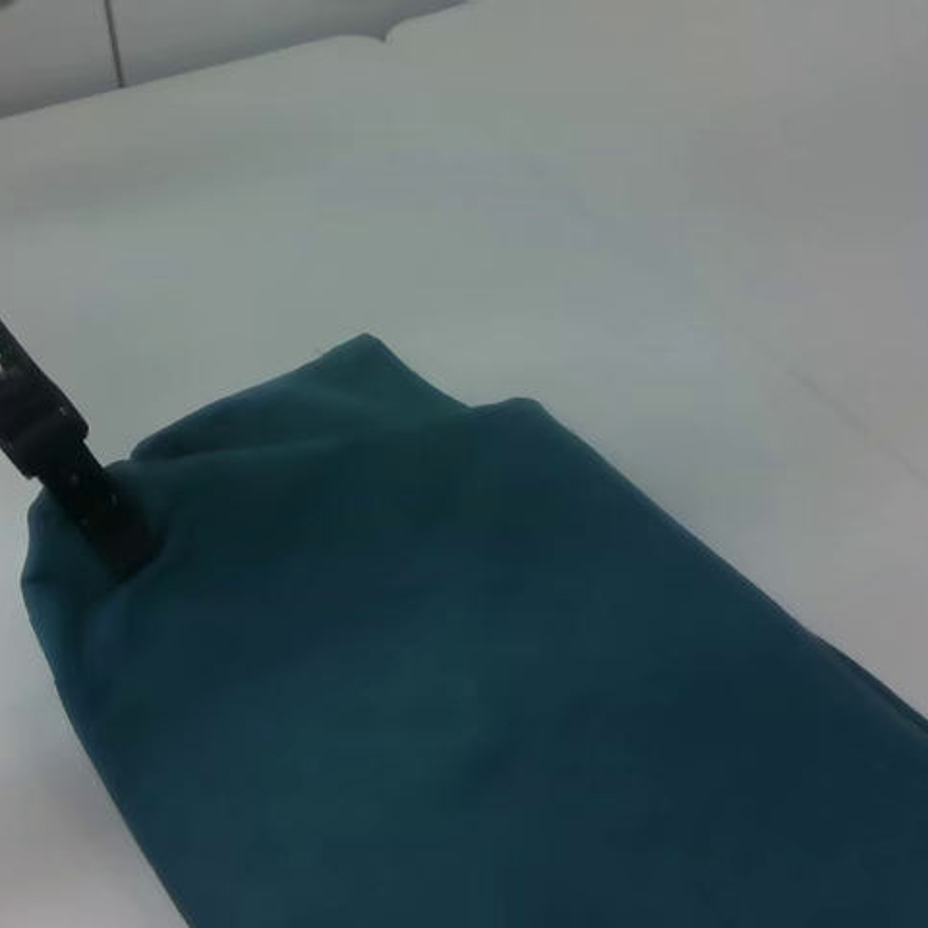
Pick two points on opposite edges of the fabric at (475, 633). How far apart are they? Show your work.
True size ≈ 27.1 cm
Edges: (37, 633), (809, 633)
Size in pixels = 809 − 37 = 772 px
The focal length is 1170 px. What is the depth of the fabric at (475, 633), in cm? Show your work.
Depth = focal length × true size ÷ size in pixels = 1170 × 27.1 ÷ 772 = 41.1 cm
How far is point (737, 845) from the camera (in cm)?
35.1
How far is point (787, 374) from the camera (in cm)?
50.5
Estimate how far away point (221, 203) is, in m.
0.644
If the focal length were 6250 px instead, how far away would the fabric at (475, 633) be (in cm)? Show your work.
Depth = focal length × true size ÷ size in pixels = 6250 × 27.1 ÷ 772 = 219.4 cm
